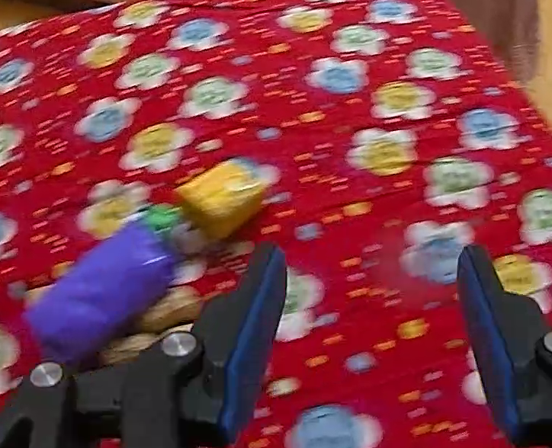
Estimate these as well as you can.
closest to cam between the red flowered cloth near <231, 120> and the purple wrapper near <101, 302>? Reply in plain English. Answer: Should be the purple wrapper.
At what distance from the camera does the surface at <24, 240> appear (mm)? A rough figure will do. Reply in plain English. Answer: 243 millimeters.
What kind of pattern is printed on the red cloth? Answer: Floral
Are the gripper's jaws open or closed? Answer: Open
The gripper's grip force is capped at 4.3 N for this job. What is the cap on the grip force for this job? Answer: 4.3 N
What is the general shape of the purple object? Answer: Roughly rectangular block
